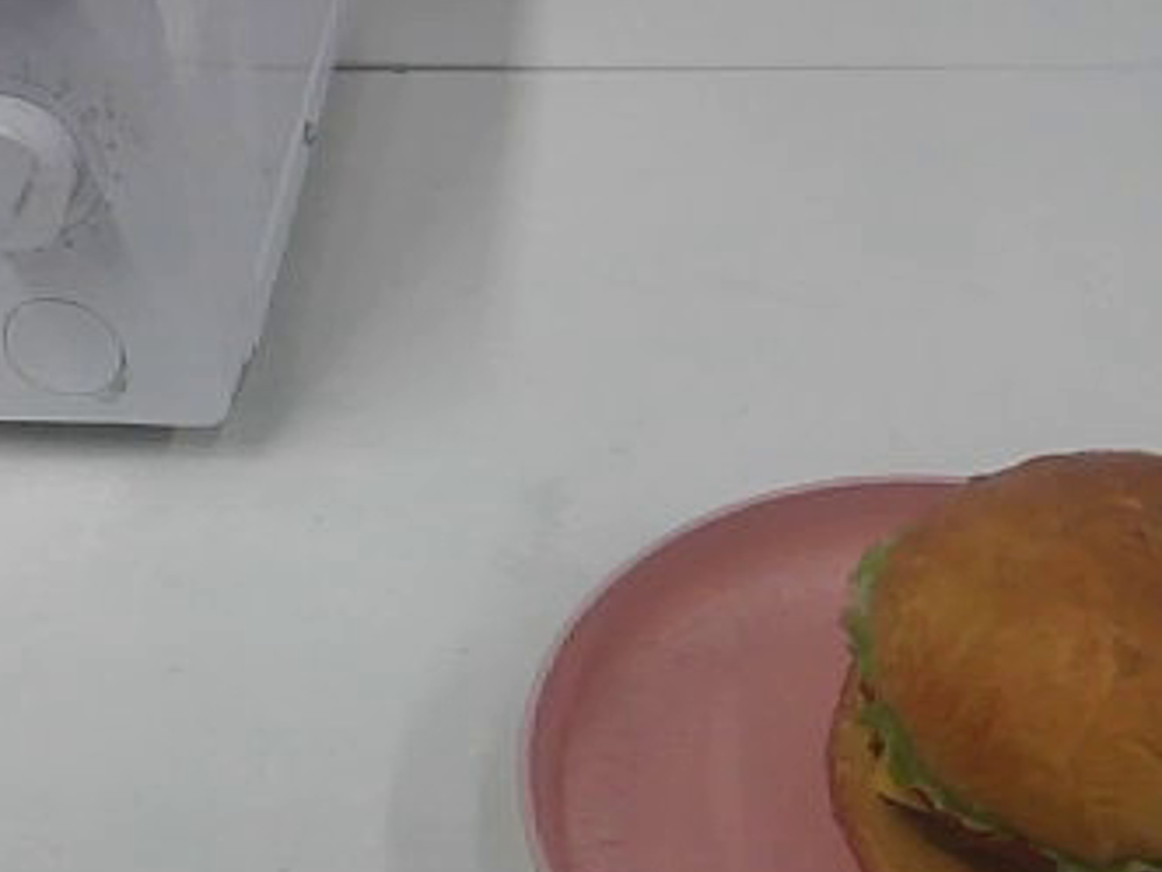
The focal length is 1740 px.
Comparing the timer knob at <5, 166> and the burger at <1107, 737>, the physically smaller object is the timer knob.
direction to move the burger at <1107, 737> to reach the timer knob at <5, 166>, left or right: left
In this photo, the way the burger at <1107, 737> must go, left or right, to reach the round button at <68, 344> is left.
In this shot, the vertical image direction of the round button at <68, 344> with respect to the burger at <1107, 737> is up.
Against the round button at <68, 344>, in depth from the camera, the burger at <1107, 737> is closer.
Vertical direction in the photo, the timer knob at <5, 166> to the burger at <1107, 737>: down.
